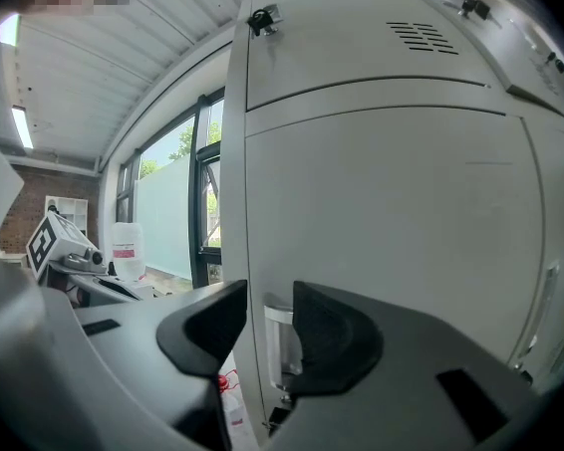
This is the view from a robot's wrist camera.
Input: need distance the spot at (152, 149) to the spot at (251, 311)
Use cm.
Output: 259.4 centimetres
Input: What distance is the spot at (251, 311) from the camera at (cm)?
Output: 12.6 centimetres
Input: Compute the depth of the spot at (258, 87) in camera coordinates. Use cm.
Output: 11.5 centimetres
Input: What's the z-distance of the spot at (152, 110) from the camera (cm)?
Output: 104.4 centimetres
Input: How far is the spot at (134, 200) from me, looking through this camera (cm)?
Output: 174.1 centimetres
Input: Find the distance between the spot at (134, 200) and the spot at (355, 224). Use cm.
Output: 291.2 centimetres
